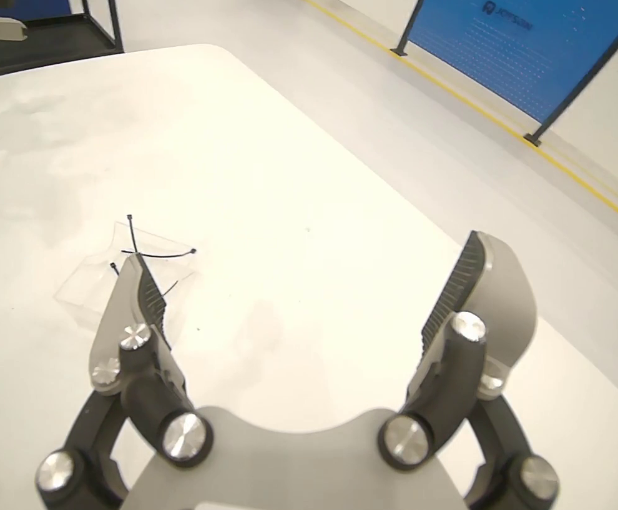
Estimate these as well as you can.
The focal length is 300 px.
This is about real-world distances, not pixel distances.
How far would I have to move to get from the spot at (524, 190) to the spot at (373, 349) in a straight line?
approximately 220.2 centimetres
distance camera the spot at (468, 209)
approximately 173.4 centimetres
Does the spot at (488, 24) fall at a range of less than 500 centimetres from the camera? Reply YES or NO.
YES
